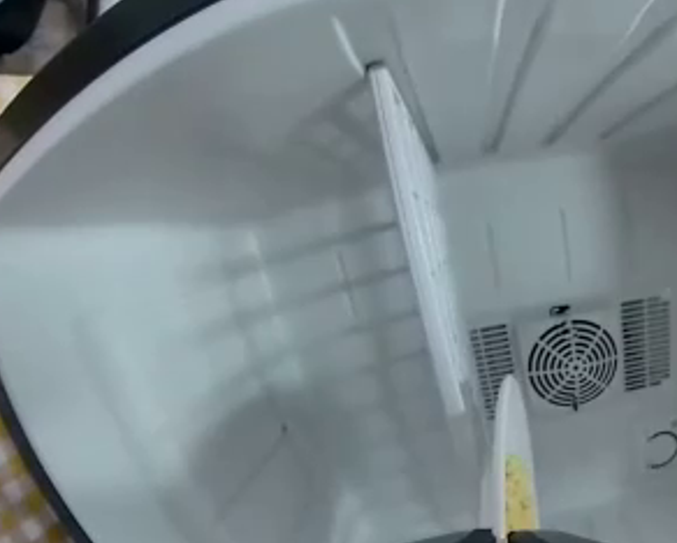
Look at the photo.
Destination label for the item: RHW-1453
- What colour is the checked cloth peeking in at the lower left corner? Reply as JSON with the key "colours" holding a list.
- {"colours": ["yellow", "white"]}
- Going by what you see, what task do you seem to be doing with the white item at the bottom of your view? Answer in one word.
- Storing
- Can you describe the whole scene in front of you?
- I'm looking into a pale, mostly empty compartment that looks like the inside of a small fridge, with a slatted shelf and a round fan grille flanked by slotted vents. A white, dish-like item with something yellow on it is held at the bottom of the view. A bit of checked cloth shows outside the compartment at the lower left.
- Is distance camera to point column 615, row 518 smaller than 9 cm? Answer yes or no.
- No
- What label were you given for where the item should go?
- The label is RHW-1453.
